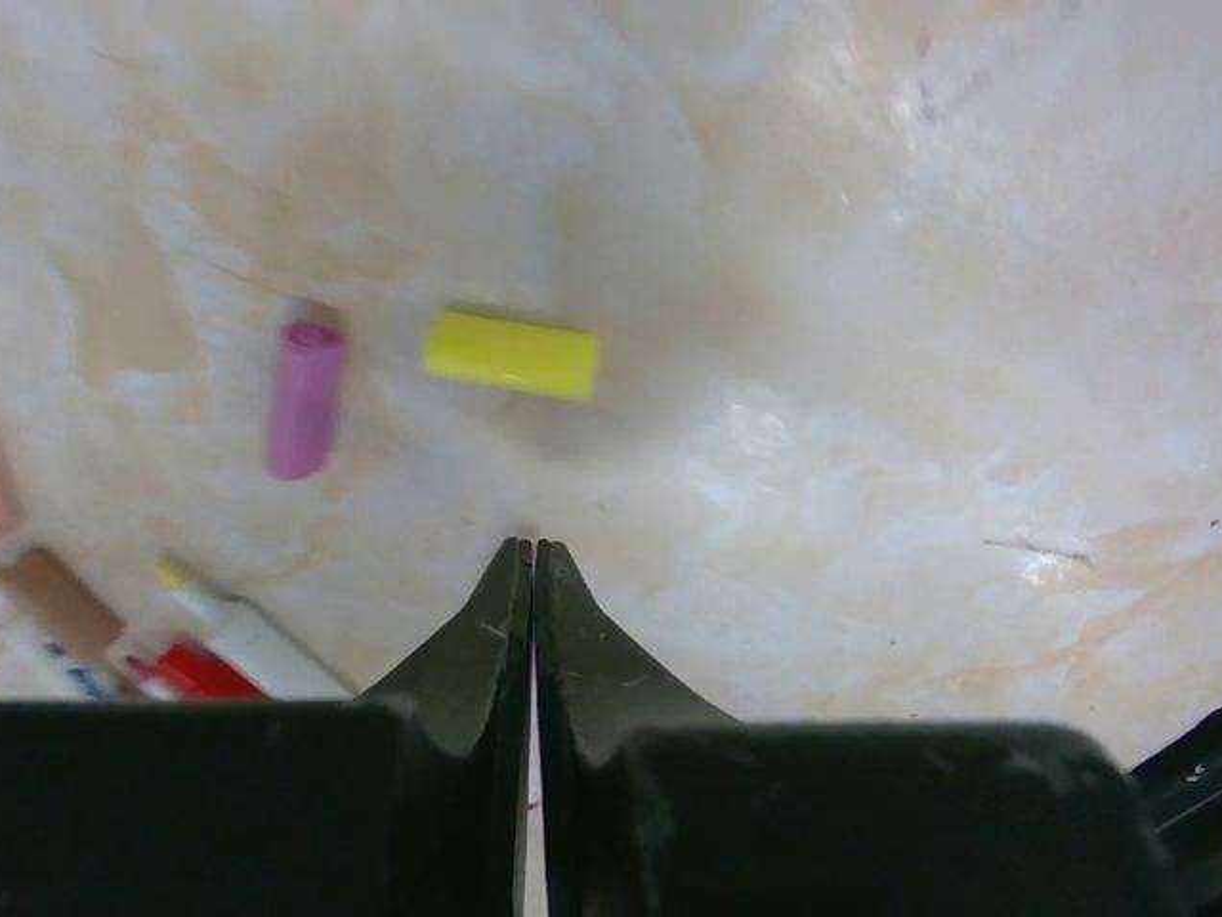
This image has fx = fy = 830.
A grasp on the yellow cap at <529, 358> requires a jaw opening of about 1.1 cm.
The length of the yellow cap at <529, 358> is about 3.1 cm.
